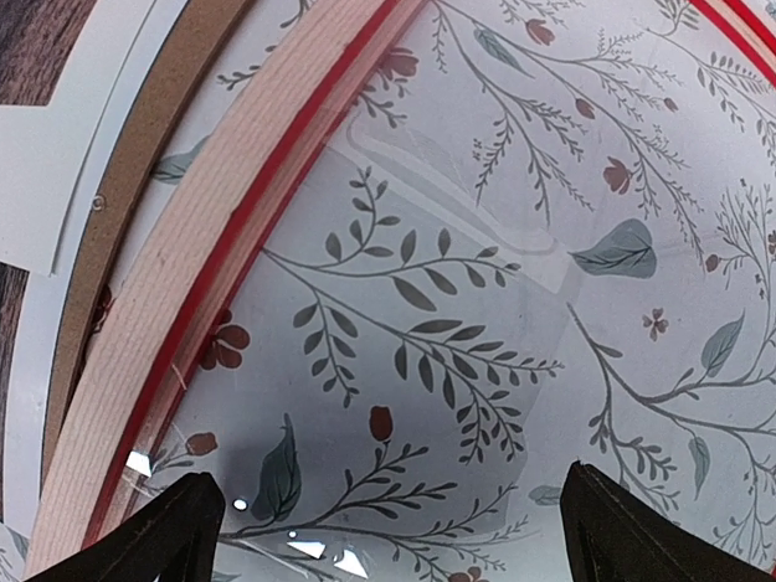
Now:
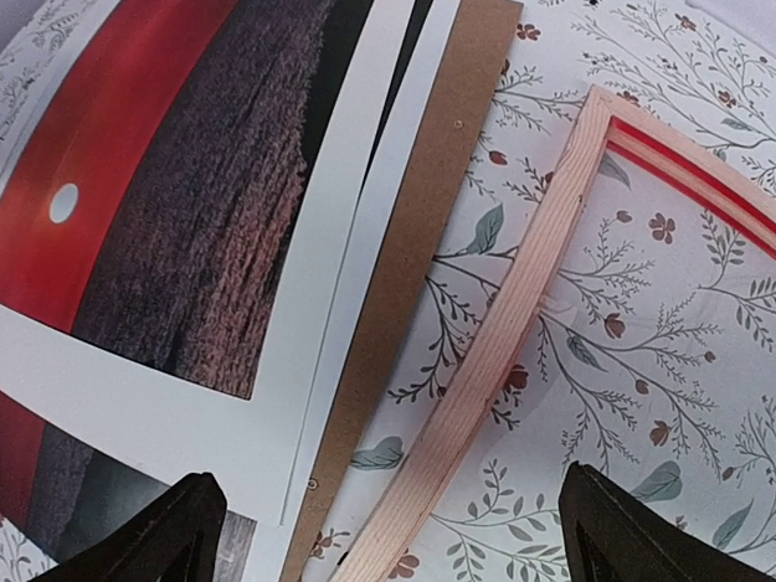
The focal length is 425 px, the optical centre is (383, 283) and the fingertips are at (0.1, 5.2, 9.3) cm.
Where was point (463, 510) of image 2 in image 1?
[318, 245]
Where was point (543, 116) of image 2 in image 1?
out of view
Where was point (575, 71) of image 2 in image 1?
out of view
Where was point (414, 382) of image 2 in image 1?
[254, 63]
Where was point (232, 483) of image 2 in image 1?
[4, 213]
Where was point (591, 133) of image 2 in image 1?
out of view
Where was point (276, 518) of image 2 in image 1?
[48, 259]
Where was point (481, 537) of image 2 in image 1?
[346, 296]
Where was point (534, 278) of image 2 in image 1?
out of view
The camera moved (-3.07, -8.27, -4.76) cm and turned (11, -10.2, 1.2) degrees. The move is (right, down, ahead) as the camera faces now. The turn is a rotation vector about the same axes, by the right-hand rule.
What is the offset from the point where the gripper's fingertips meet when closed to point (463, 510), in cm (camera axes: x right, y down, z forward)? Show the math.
Same point in image 1: (318, 245)
Lens distortion: too large to triangulate
Estimated depth ~ 15.6 cm
Right of the camera ~ 3.3 cm
Down from the camera ~ 9.4 cm
Offset = (right, down, depth) - fingertips = (3.3, 9.4, 15.6) - (0.1, 5.2, 9.3) = (3.2, 4.2, 6.3) cm
Would the fingertips close on that exact spot? no
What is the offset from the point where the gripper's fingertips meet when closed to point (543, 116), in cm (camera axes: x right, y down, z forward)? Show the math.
Same point in image 1: out of view, so can't triangulate
Estimated depth ~ 20.1 cm
Right of the camera ~ 8.4 cm
Down from the camera ~ -8.8 cm
Offset = (right, down, depth) - fingertips = (8.4, -8.8, 20.1) - (0.1, 5.2, 9.3) = (8.3, -14.0, 10.8) cm
Would the fingertips close on that exact spot? no
